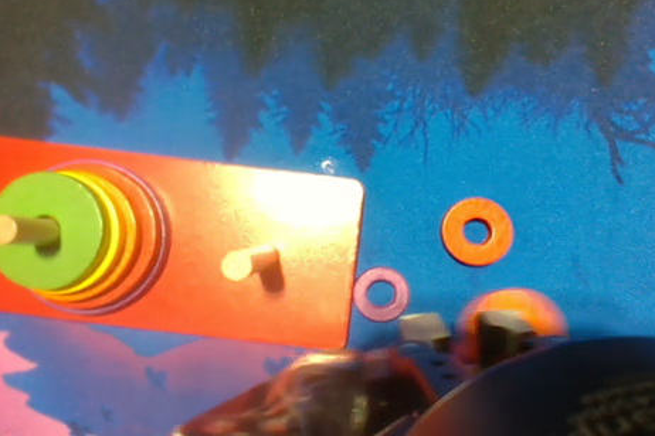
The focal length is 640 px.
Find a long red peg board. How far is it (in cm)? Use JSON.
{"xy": [237, 207], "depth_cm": 22.2}
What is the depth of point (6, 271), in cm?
18.2
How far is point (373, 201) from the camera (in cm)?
23.1
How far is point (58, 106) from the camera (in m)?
0.234
